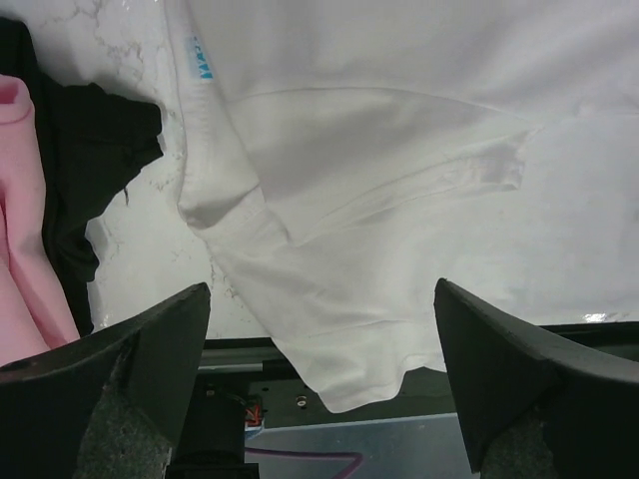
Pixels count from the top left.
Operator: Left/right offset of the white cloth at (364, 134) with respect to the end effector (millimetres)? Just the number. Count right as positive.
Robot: 26
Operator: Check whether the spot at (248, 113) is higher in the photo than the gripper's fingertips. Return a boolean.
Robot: True
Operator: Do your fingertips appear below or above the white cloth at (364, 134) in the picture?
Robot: Below
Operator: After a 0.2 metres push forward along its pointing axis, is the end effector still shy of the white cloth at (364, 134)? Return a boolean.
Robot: False
